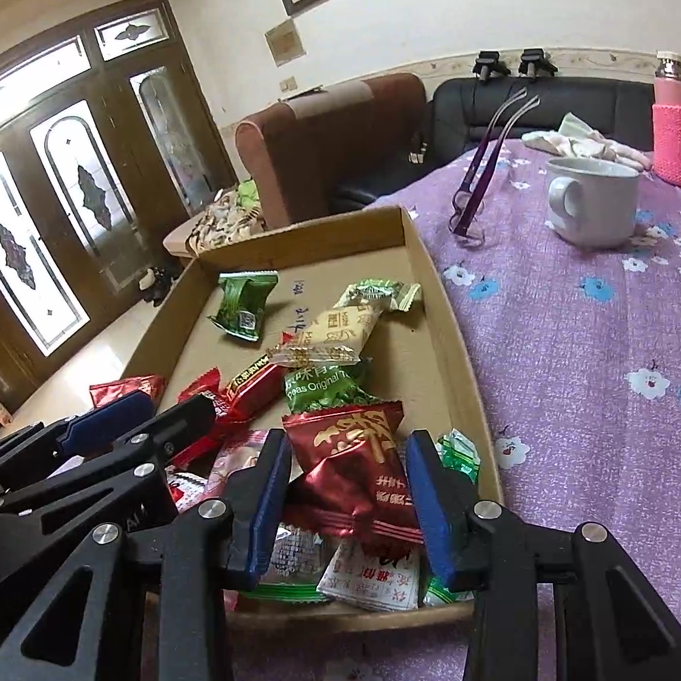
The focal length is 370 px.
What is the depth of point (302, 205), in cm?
131.7
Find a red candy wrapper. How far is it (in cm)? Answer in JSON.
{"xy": [353, 487], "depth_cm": 10.0}
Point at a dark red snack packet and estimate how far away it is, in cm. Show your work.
Location: (256, 388)
Opposite edges: (246, 369), (272, 402)
Size in the image = sqrt((272 - 246)**2 + (402 - 369)**2) = 42 px
True size ~ 2.5 cm
Depth = focal length * true size / size in the image = 370 * 2.5 / 42 = 22.0 cm
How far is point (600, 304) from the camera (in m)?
0.20
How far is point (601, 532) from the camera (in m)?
0.06
